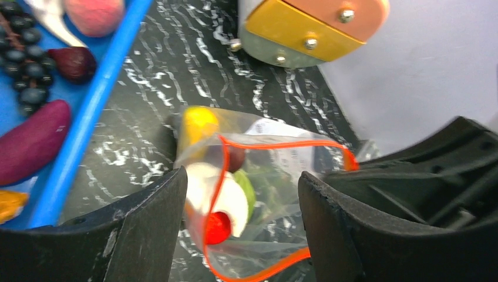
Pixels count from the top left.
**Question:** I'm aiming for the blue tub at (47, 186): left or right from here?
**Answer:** It's left for the blue tub at (47, 186).

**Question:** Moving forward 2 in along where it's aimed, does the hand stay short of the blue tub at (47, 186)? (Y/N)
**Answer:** N

